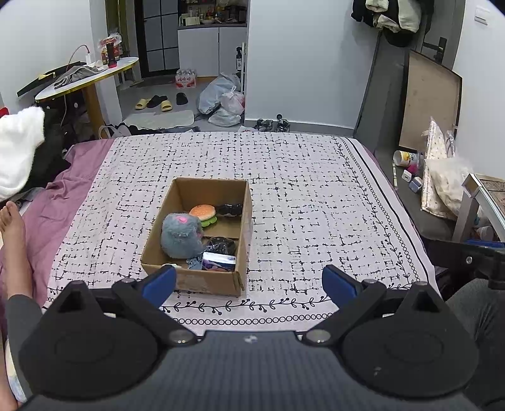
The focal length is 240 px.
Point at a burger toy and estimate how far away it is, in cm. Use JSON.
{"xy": [203, 213], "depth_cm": 47.7}
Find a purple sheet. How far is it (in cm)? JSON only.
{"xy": [72, 189], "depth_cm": 59.6}
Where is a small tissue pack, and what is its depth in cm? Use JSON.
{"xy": [219, 263], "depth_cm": 34.9}
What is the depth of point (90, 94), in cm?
88.2
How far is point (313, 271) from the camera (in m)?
0.450
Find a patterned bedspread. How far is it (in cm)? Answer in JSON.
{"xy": [315, 206], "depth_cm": 58.1}
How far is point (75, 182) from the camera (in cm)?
61.0
